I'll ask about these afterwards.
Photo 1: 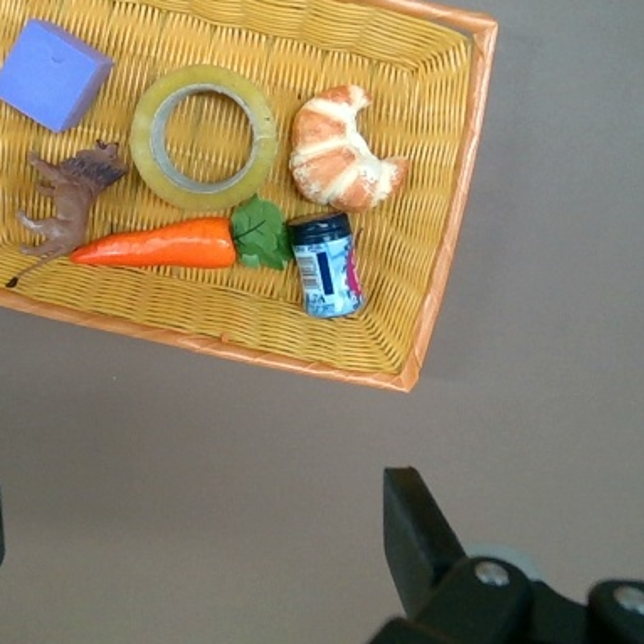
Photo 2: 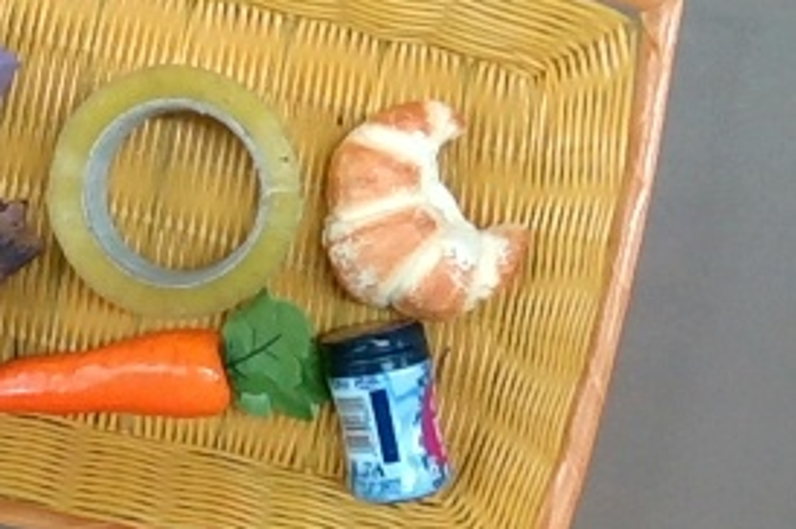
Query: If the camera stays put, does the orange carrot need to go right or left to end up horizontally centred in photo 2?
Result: Right
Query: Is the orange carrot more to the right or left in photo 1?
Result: Left
